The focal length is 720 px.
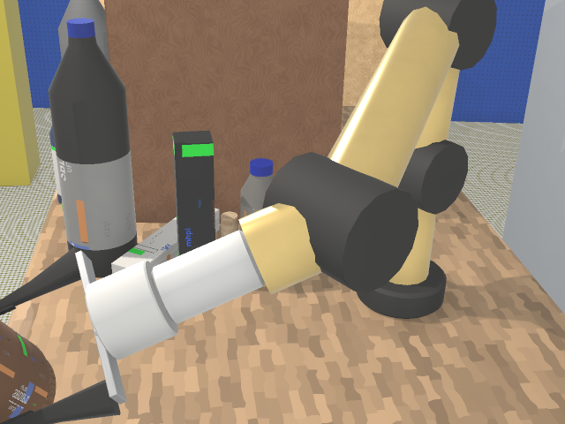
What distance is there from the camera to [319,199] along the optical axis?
0.515 meters

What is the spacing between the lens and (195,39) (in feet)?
3.038

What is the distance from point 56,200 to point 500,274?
2.165 feet

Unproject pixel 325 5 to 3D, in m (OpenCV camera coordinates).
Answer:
(0.054, -0.261, 0.909)

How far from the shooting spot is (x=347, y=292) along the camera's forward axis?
0.889 meters

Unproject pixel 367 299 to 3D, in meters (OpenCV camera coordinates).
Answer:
(0.101, 0.103, 0.852)

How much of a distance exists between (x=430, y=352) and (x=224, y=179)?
0.390 metres

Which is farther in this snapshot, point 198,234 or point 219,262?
point 198,234

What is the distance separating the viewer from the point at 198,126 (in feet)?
3.212

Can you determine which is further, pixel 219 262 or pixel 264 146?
pixel 264 146

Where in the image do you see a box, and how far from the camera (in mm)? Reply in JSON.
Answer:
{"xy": [194, 189], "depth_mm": 843}

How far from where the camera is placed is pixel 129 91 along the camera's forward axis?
0.956 meters

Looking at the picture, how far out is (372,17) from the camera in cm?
152.7

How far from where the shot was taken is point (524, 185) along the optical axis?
100.10 inches

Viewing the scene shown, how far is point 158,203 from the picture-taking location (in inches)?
40.56

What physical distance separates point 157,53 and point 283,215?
488 millimetres

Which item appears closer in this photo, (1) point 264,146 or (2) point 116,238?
(2) point 116,238

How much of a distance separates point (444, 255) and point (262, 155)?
0.285 meters
